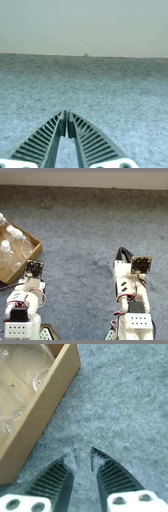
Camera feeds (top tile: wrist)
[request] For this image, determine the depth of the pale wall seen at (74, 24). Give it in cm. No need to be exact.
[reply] It's 39cm away.
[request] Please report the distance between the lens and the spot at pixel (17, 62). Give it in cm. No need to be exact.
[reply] Estimated at 40cm.
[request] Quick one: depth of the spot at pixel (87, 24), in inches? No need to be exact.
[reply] I'd estimate 16in.
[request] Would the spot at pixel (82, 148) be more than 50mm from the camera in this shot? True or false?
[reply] true
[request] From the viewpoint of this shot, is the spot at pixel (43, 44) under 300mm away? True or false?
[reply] false
